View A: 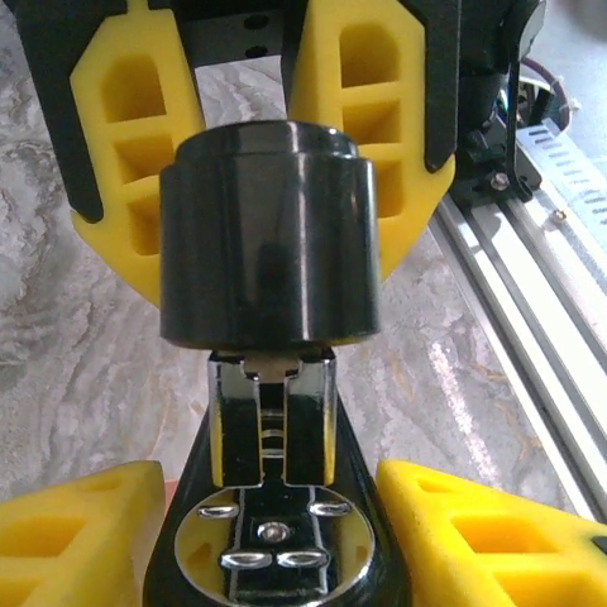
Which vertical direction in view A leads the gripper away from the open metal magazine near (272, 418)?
Down
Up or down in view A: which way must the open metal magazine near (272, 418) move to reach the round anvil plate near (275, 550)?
Down
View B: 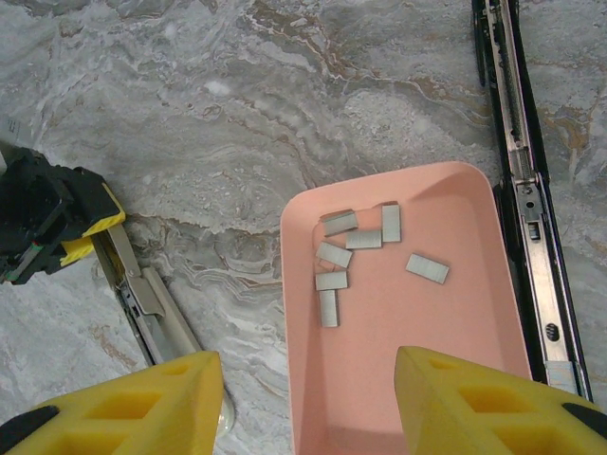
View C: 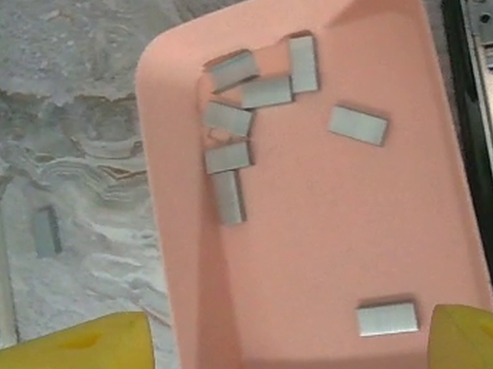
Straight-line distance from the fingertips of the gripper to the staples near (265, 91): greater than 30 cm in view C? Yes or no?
No
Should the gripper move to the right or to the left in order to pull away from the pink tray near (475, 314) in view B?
Left
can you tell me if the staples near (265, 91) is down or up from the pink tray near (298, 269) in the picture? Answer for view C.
Up
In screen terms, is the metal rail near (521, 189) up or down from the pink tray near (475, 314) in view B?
Up
